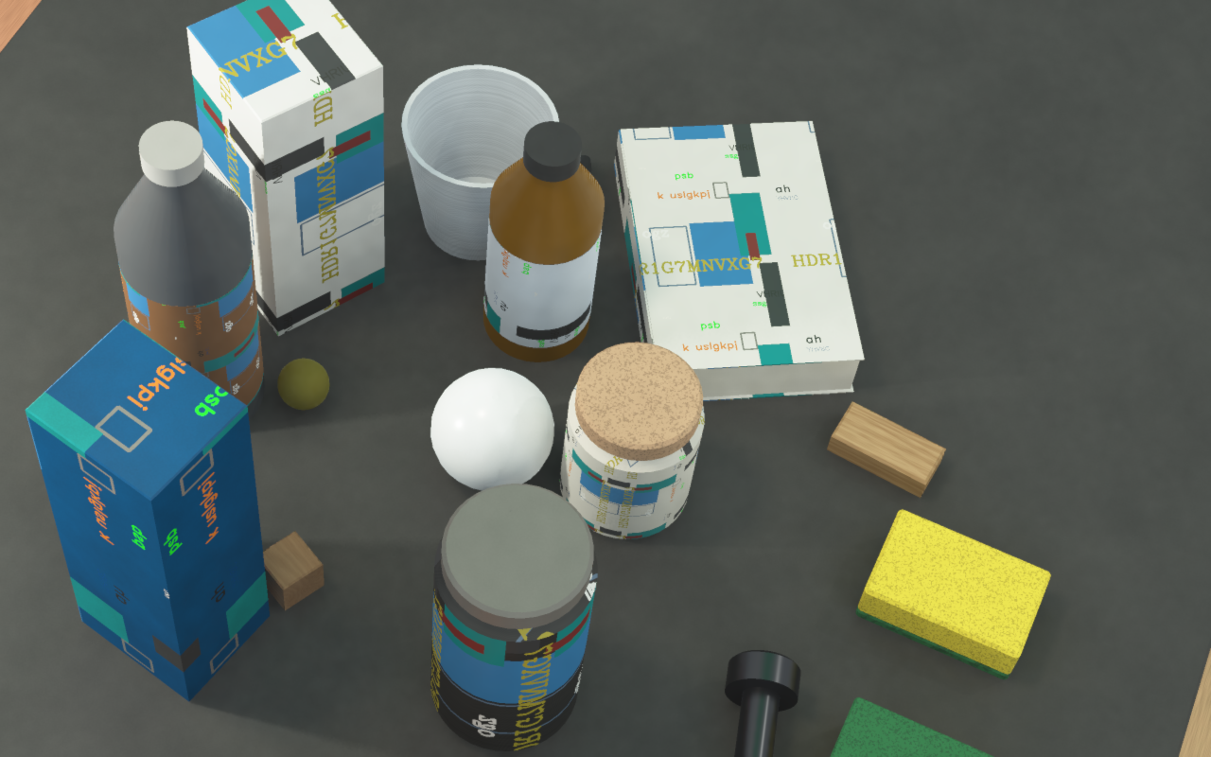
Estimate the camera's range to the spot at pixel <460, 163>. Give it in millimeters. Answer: Approx. 1294 millimeters
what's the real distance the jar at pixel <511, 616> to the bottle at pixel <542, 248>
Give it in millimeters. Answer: Approx. 242 millimeters
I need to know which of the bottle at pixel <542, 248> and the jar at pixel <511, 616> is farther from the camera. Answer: The bottle
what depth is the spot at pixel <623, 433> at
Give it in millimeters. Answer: Approx. 1105 millimeters
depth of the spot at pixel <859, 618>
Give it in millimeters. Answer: Approx. 1169 millimeters
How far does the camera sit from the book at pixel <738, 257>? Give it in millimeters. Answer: Approx. 1250 millimeters
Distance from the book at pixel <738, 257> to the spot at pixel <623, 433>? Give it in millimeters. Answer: Approx. 187 millimeters
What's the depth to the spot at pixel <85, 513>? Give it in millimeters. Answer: Approx. 1003 millimeters
